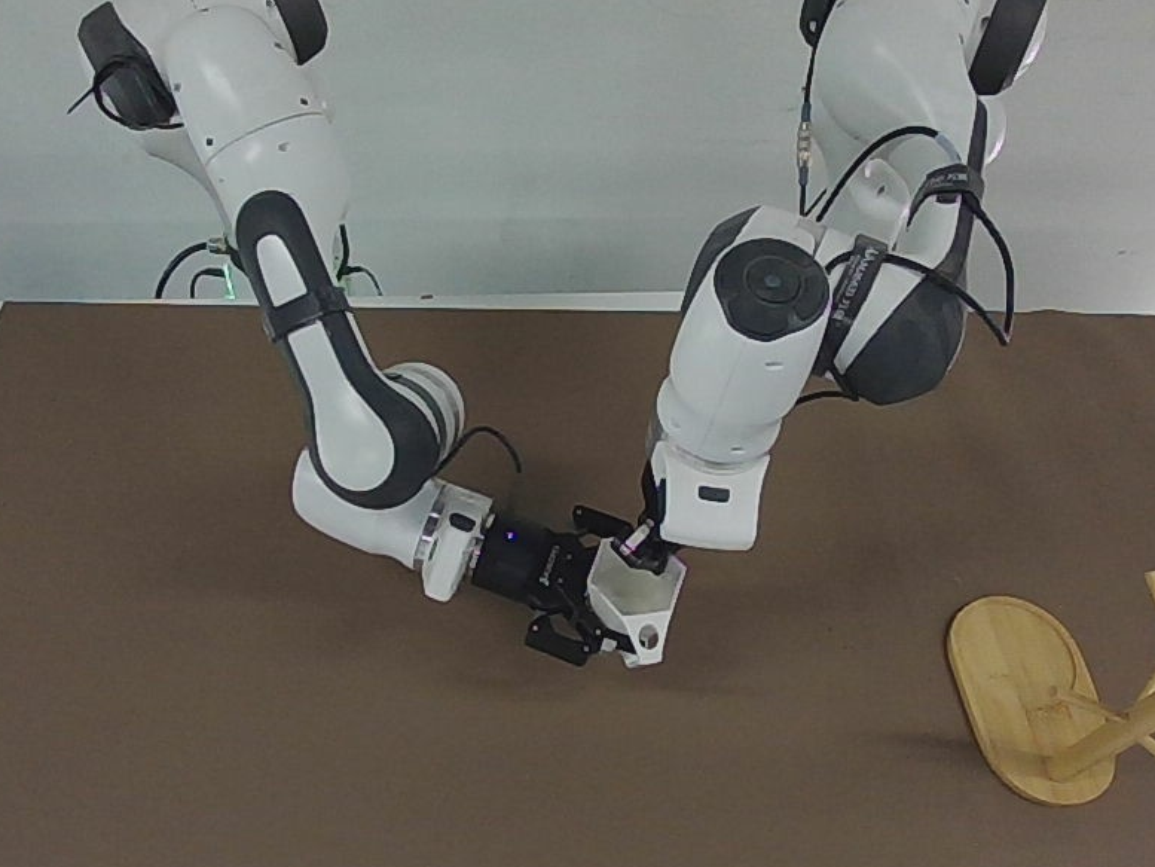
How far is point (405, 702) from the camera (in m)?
0.917
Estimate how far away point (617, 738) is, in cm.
89.8
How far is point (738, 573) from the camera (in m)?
1.012
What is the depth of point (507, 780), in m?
0.872
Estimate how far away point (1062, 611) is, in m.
0.985
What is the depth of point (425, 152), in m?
1.751
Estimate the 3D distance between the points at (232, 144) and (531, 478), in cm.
50.2
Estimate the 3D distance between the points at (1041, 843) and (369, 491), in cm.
69.2
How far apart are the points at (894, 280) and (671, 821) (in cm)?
52.9
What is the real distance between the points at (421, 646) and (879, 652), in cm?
47.8
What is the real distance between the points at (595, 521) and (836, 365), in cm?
31.2
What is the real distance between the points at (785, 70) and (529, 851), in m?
1.403
